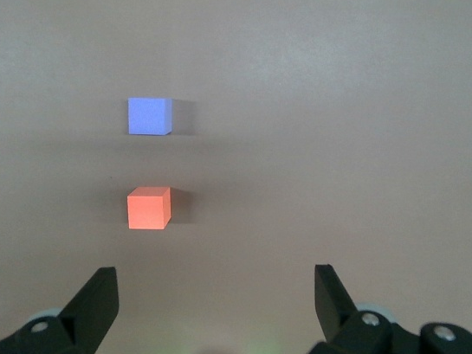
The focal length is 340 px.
- How far should I advance the hand so its fingertips are level with the small bright orange-red matte cube at 147,206? In millimetres, please. Tell me briefly.
- Still 412 mm.
- What's the lateral misalignment of the small bright orange-red matte cube at 147,206 relative to the jaws? In millimetres, please. Tell me briefly.
- About 143 mm to the left.
- What lateral offset separates the small violet-purple matte cube at 149,116 from the gripper's fingertips? In millimetres, please. Tell me briefly.
- Should be 133 mm to the left.
- How deep is the small violet-purple matte cube at 149,116 relative to the fingertips, in the gripper's pointing direction? In millimetres, please. Tell me briefly.
- Roughly 401 mm ahead of the tips.
- In image space from the wrist cam, does the gripper go up or down toward the small violet-purple matte cube at 149,116? Answer in a sentence.
- It has to go up to point at the small violet-purple matte cube at 149,116.
